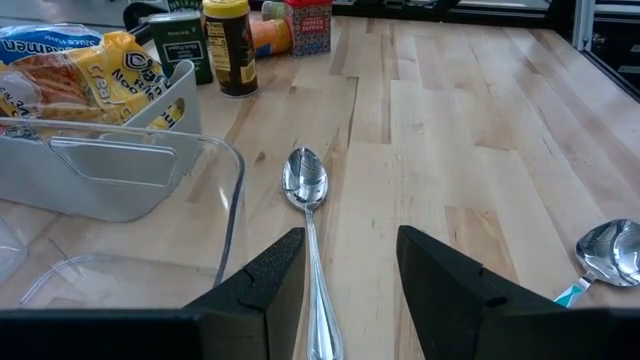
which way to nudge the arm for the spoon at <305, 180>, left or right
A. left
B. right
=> A.
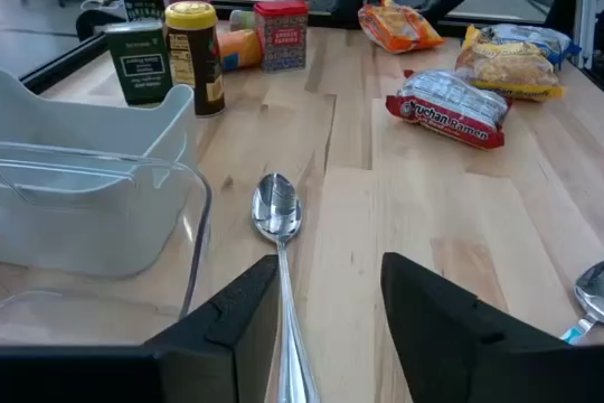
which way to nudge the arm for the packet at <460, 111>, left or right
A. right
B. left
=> A.
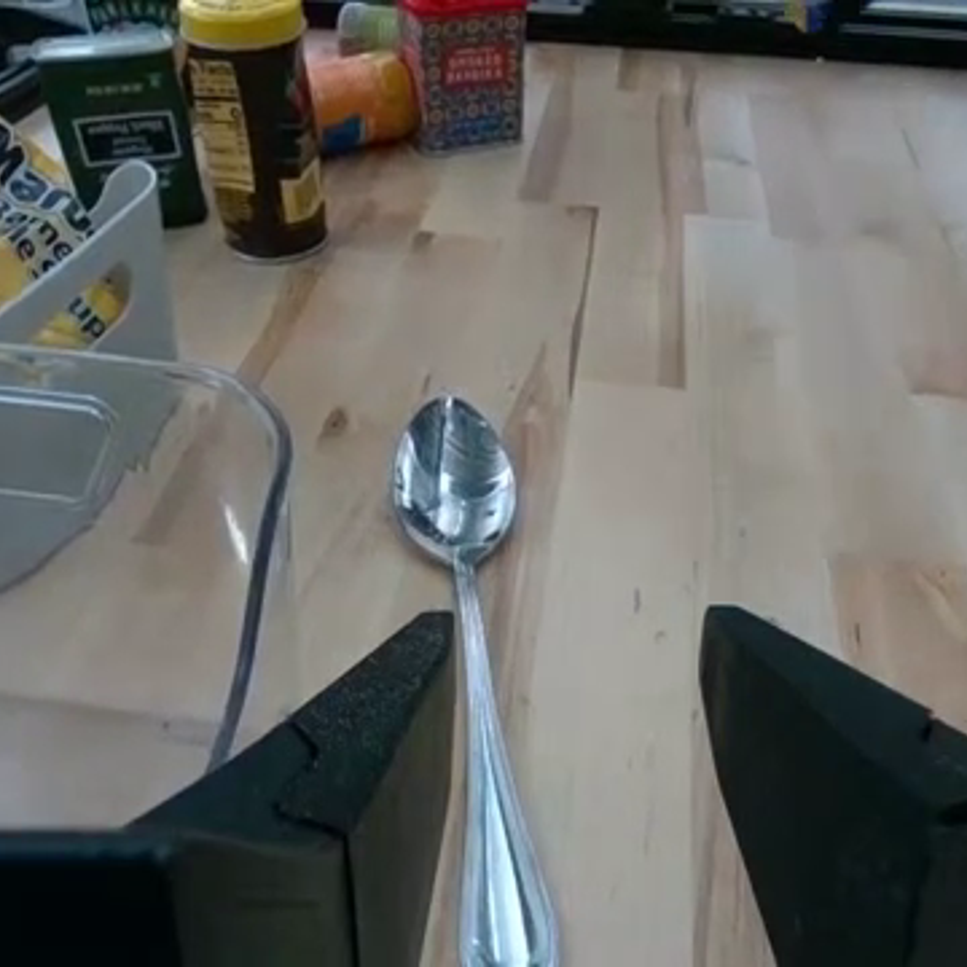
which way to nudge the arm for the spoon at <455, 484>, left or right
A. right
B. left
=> B.
